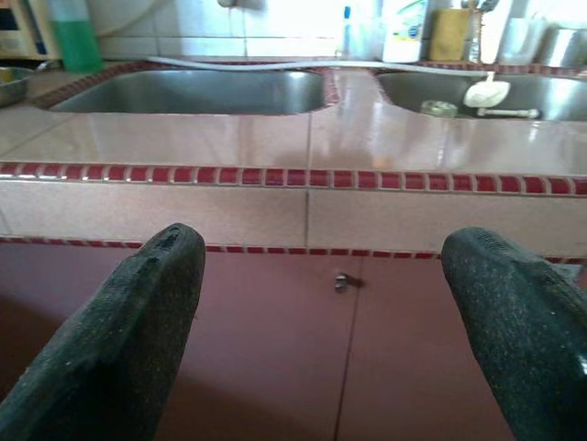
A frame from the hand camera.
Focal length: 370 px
The spot at pixel x=283, y=72: how much farther than the spot at pixel x=556, y=342?
A. 64.0 cm
B. 29.9 cm
Answer: A
The spot at pixel x=391, y=104 and the spot at pixel x=511, y=22: which of them is farther from the lens?
A. the spot at pixel x=511, y=22
B. the spot at pixel x=391, y=104
Answer: A
How far back from the lens is the spot at pixel x=78, y=188?
A. 9.8 cm
B. 31.2 cm
C. 17.5 cm
Answer: B
What's the distance to the spot at pixel x=403, y=50 from the camera position?
A. 68.6 cm
B. 31.5 cm
Answer: A
camera to the spot at pixel x=456, y=65 distance pls
A. 69.3 cm
B. 40.3 cm
C. 205.6 cm
D. 119.4 cm
Answer: A
